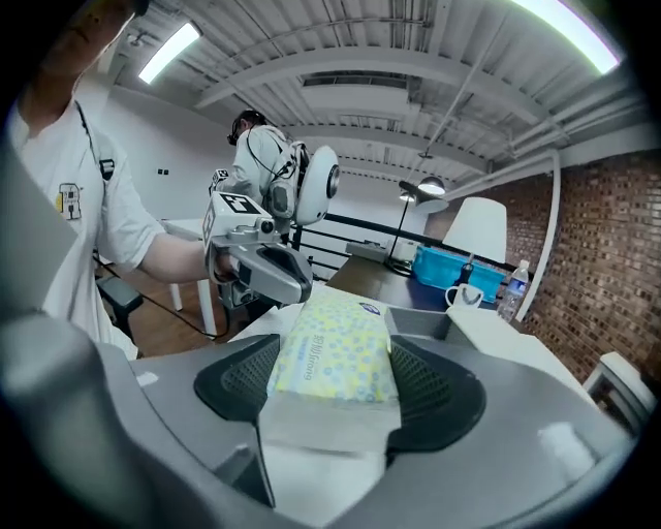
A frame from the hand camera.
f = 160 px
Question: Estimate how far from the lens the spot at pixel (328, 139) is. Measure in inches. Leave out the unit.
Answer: 118.4

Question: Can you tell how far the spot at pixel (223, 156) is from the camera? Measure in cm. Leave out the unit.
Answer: 266.1

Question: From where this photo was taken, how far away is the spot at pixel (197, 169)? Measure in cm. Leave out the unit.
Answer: 222.9

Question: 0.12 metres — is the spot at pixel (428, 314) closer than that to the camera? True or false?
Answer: False

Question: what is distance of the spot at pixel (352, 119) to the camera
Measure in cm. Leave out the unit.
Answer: 229.5

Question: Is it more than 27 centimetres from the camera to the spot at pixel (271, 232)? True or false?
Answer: False

